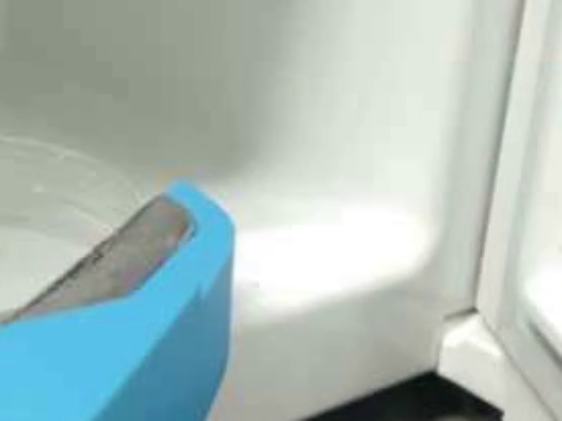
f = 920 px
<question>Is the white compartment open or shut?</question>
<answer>Open</answer>
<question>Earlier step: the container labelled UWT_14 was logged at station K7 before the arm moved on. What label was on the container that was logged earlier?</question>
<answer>UWT_14</answer>
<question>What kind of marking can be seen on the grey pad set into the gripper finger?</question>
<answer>It has dark, irregular smudges along one edge.</answer>
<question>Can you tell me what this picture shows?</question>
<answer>A blue gripper finger with a grey pad reaches toward a glossy white compartment, with a clear round-edged item on the left and a dark surface below.</answer>
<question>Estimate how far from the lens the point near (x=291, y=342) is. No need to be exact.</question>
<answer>The distance between the lens and the point near (x=291, y=342) is 22 centimetres.</answer>
